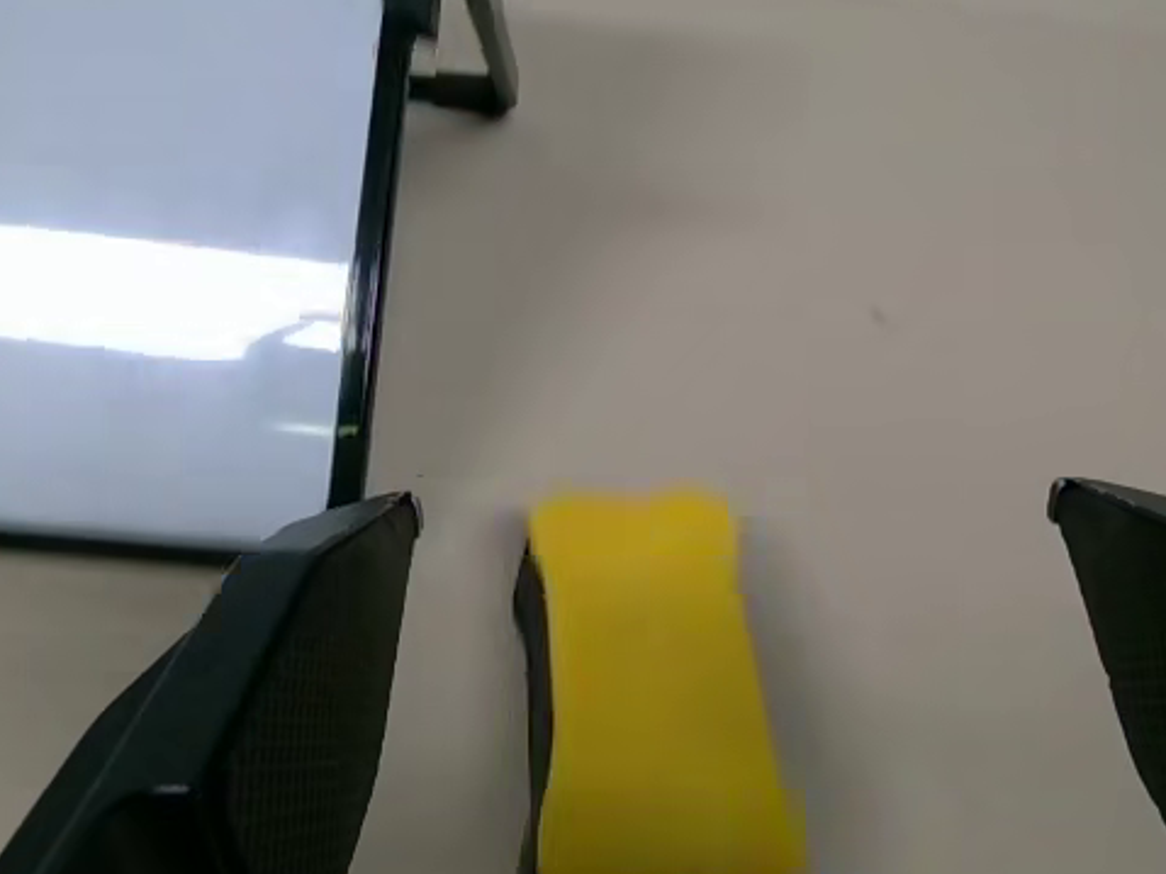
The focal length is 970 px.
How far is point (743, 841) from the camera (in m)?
0.141
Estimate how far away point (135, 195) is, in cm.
15.9
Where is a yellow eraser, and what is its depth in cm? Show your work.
Pixel: (651, 707)
Edges: (529, 723), (765, 712)
Size in pixels = √((765 − 529)² + (723 − 712)²) = 236 px
Real size ≈ 3.7 cm
Distance from the camera = focal length × real size / size in pixels = 970 × 3.7 / 236 = 15.2 cm
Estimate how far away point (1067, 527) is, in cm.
10.3
